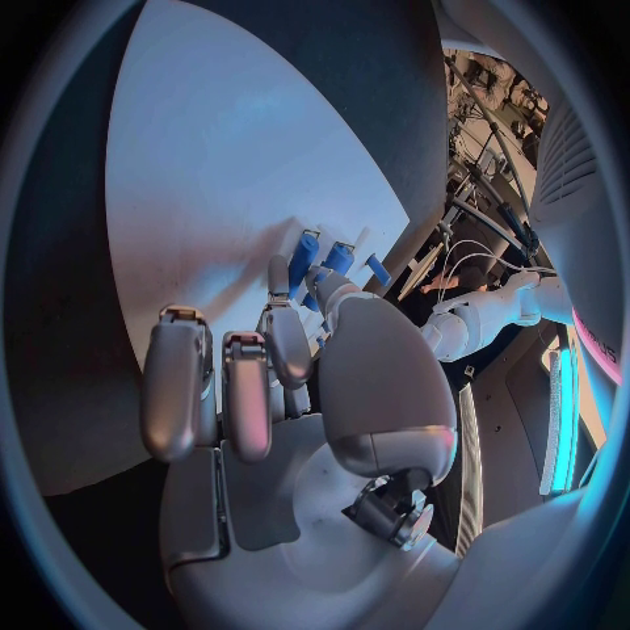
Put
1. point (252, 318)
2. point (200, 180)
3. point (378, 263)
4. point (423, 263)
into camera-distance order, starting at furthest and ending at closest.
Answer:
point (423, 263), point (378, 263), point (252, 318), point (200, 180)

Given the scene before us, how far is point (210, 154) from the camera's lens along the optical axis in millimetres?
61

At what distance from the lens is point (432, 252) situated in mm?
1291

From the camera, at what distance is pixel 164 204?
0.06 metres

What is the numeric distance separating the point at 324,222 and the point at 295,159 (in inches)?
2.44

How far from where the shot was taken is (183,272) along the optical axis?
8.9 centimetres

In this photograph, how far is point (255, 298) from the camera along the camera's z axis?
158 mm

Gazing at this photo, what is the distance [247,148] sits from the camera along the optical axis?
0.07 metres

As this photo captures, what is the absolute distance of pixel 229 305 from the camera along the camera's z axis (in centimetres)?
13.8

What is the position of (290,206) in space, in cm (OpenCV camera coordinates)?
(-1.4, -6.0, 11.4)

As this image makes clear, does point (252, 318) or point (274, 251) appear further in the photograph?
point (252, 318)

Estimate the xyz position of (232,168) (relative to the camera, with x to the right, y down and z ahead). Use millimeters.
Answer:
(-39, -59, 73)

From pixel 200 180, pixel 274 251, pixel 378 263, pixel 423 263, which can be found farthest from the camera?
pixel 423 263

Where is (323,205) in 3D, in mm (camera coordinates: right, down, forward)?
(11, -71, 133)

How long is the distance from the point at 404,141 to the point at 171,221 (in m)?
0.21

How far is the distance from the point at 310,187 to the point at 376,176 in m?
0.08

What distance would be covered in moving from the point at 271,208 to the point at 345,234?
0.336 ft

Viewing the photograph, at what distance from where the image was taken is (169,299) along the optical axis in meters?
0.09

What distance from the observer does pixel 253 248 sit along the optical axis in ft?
0.39

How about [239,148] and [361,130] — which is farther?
[361,130]

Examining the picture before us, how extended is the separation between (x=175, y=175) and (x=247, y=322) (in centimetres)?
13.1

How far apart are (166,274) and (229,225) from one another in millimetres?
45

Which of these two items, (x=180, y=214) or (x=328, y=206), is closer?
(x=180, y=214)
